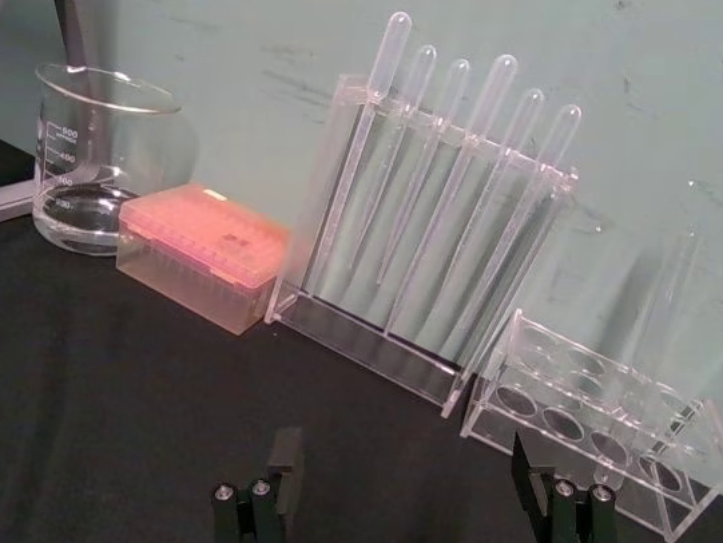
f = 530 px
Estimate the distance between the camera and pixel x=692, y=135.
Answer:
321 mm
Which sits in front relative to the camera, pixel x=569, y=66 or pixel x=549, y=280?
Answer:
pixel x=569, y=66
Determine the distance from pixel x=110, y=298 to pixel x=692, y=135.
Answer:
394 mm
Judging from the image, how far is pixel x=179, y=355 from pixel x=569, y=66?
Answer:
309 mm
distance camera pixel x=179, y=355
Answer:
336 mm
Tell me the distance between pixel x=549, y=280 and pixel x=473, y=95.
Answer:
144 mm
What's the depth of pixel x=473, y=95 in this frame?
Answer:
356 mm
